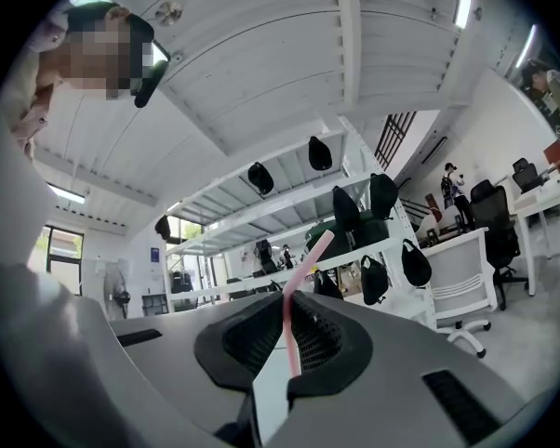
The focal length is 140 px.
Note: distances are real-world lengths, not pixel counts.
Input: how far the spot at [386, 118] from the spot at [257, 183]
Reply in plain English.
Output: The spot at [257, 183] lies at a distance from the spot at [386, 118] of about 15.7ft.
Input: how far the spot at [272, 338] from the spot at [372, 300]
Reply in plain English.
Output: The spot at [372, 300] lies at a distance from the spot at [272, 338] of about 2.4ft.
Input: how far the spot at [201, 107] from the spot at [304, 97]
Reply in plain English.
Output: The spot at [304, 97] lies at a distance from the spot at [201, 107] of about 4.2ft.
